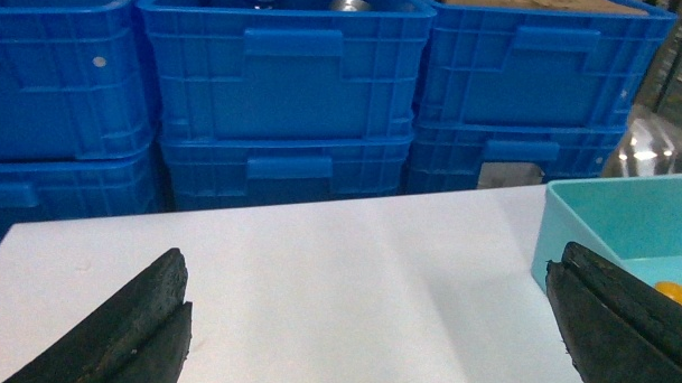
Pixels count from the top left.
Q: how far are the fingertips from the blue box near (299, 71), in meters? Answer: about 0.422 meters
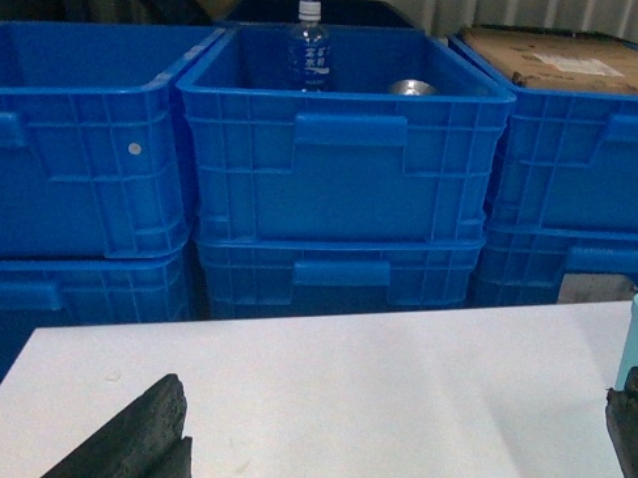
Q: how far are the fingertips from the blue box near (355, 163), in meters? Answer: about 0.432 meters
